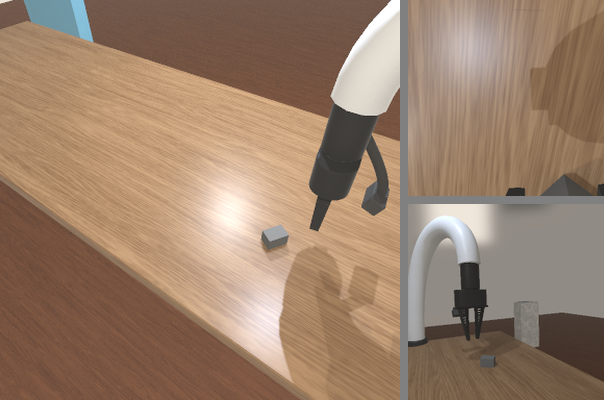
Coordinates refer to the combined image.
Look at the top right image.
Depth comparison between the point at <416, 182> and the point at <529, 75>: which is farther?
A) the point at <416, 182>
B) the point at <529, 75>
A
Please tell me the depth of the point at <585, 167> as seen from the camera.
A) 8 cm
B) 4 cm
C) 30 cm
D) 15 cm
D
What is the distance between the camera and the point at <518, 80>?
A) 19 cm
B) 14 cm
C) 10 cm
B
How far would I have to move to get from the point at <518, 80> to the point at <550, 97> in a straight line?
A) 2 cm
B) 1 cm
A
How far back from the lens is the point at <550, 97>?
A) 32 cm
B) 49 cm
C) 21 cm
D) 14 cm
D
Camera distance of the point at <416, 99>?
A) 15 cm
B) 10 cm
A
